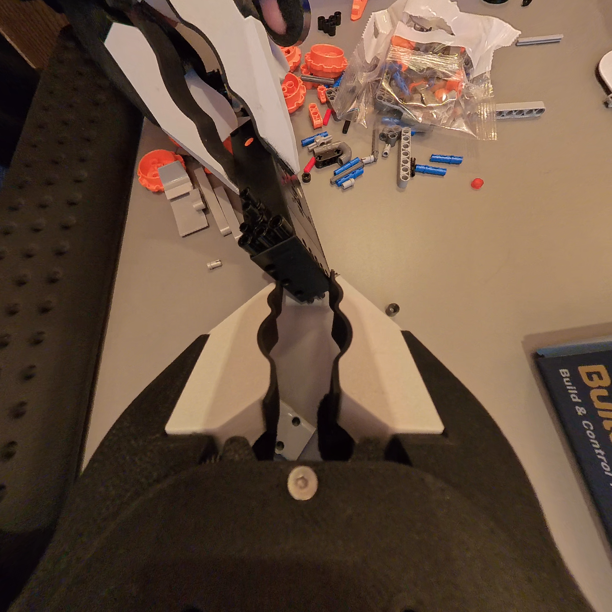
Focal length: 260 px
camera depth of the black foam mat @ (49, 265) ... 18.2 cm
depth of the black pins @ (261, 228) ... 11.3 cm
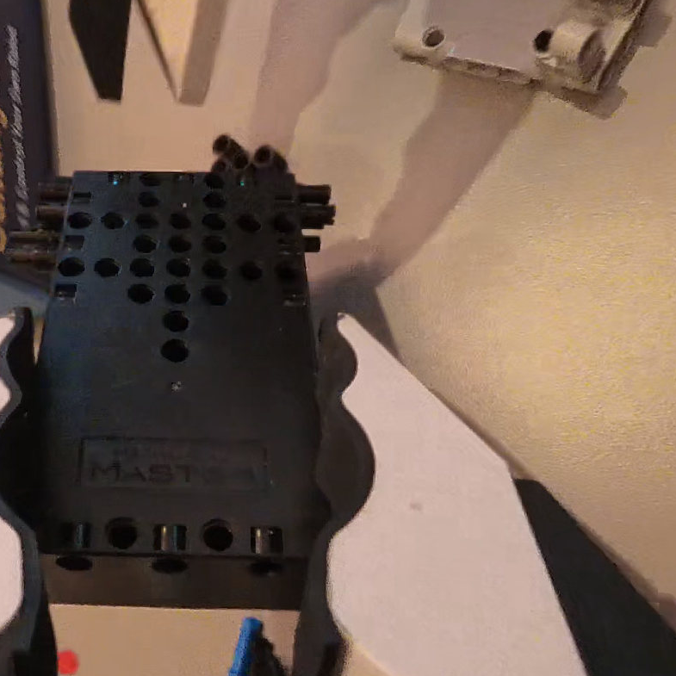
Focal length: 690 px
camera depth of the black perforated block @ (174, 374) ... 13.0 cm
depth of the point at (3, 345) ... 10.9 cm
